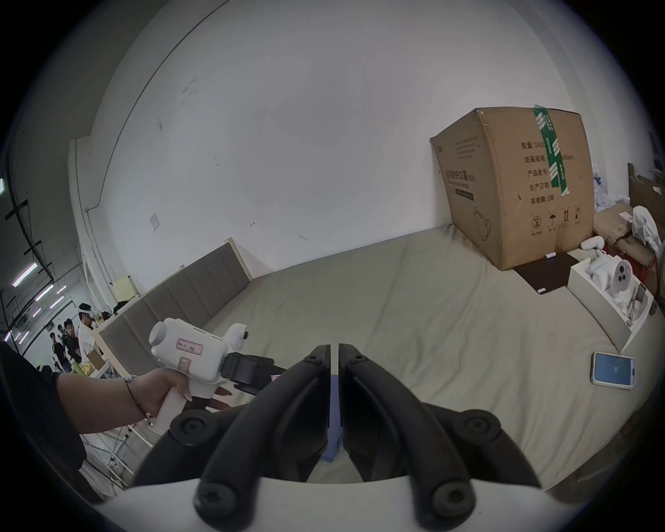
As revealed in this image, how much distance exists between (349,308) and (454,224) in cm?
79.7

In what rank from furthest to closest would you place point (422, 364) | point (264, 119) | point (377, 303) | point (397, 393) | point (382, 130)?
point (264, 119)
point (382, 130)
point (377, 303)
point (422, 364)
point (397, 393)

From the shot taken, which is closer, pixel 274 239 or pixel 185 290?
pixel 185 290

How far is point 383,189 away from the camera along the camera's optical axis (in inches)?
40.64

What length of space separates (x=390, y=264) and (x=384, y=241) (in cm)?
33.6

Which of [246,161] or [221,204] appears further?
[221,204]

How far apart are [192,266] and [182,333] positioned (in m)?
1.08

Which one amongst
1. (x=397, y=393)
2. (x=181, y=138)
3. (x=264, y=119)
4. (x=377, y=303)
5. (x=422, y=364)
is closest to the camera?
(x=397, y=393)

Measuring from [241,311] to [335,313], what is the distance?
23.49 inches

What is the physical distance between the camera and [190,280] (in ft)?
3.31

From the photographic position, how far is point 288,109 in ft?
3.02

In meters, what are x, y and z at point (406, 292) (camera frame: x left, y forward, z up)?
(-0.239, 0.603, -0.083)

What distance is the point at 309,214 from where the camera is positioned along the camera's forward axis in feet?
3.93

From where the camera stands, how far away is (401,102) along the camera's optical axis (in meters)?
0.78

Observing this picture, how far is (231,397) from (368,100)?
1.42 m

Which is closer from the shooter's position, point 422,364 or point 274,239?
point 422,364

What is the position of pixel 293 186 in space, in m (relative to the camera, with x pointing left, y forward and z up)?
(0.239, 1.143, 0.496)

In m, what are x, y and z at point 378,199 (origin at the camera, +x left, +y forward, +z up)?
(-0.261, 1.064, 0.382)

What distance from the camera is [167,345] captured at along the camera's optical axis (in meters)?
0.18

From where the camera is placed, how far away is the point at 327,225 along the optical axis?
47.43 inches

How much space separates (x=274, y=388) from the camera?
2.60 inches

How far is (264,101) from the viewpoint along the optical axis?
91.3 centimetres

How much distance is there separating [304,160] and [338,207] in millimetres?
354
